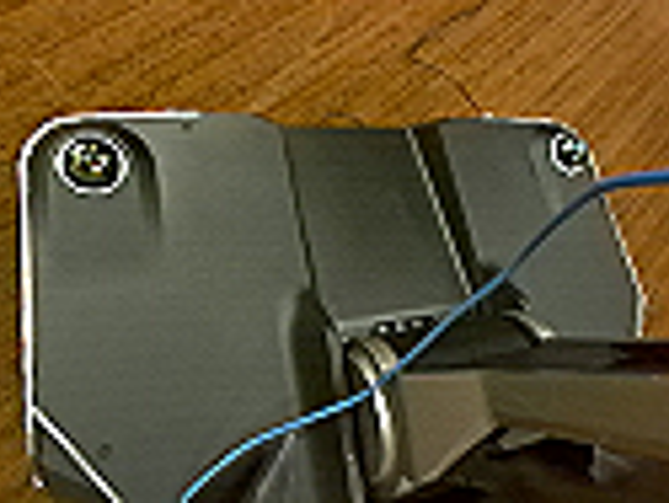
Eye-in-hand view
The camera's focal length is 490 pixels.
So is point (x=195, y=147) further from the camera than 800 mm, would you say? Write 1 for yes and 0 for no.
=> 0
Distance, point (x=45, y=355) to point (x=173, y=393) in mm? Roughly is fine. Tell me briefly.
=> Around 98 mm, point to point.
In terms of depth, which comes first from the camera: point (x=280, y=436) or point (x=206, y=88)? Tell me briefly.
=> Should be point (x=280, y=436).
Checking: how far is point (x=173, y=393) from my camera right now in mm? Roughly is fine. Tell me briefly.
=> Somewhere near 394 mm.
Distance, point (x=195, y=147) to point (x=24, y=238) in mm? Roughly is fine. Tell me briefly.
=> 159 mm
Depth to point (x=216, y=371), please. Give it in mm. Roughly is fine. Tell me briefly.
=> Depth: 404 mm.
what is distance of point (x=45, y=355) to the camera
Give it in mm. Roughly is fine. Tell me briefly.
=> Roughly 381 mm from the viewpoint.
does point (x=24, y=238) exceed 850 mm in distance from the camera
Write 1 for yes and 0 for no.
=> 0
